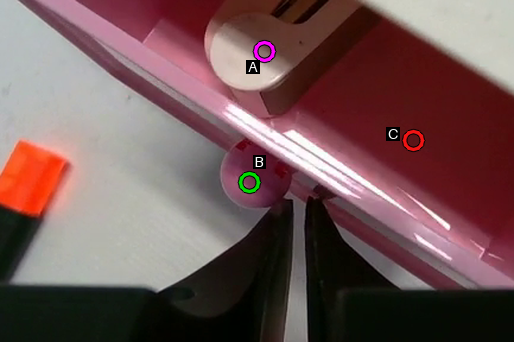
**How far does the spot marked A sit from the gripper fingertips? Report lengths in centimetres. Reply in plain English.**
Straight-line range from the fingertips to the spot marked A: 5.1 cm.

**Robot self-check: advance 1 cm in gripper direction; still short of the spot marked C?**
Yep.

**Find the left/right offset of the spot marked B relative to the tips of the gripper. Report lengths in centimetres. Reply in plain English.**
In the left-right direction, the spot marked B is displaced from the claw by 1.5 cm left.

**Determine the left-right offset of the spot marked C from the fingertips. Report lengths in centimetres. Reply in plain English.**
The lateral shift required before the jaws line up with the spot marked C is 3.9 cm right.

